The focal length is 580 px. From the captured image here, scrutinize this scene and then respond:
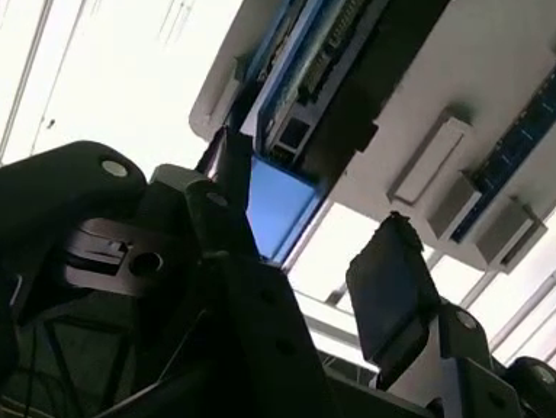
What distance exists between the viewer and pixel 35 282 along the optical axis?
0.308ft

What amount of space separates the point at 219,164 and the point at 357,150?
0.139ft

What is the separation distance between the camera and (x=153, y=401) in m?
0.072

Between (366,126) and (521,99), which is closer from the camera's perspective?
(366,126)

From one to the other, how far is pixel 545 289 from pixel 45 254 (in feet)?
1.180

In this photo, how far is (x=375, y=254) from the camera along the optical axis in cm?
15.3

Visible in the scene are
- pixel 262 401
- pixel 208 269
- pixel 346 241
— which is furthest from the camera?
pixel 346 241

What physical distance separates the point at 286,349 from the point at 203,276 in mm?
21

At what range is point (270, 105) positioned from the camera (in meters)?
0.177

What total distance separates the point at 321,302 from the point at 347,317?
0.069ft

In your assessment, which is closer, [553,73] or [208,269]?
[208,269]

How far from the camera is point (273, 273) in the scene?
0.311 ft

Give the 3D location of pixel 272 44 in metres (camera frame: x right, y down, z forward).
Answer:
(-0.003, -0.074, 0.262)

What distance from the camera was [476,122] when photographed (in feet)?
1.023

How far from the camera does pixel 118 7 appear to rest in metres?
0.291

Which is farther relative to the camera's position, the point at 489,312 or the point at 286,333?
the point at 489,312

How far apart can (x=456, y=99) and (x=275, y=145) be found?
179 mm

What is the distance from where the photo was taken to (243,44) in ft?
0.966

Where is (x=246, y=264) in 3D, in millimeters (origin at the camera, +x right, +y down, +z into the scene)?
(-5, 9, 94)

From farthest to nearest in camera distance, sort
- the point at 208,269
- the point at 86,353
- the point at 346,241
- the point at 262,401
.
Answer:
the point at 86,353 > the point at 346,241 > the point at 208,269 > the point at 262,401

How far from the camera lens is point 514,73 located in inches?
11.83

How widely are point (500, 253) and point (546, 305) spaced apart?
3.45 inches

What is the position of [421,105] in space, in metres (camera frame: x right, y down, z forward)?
(0.075, -0.054, 0.306)
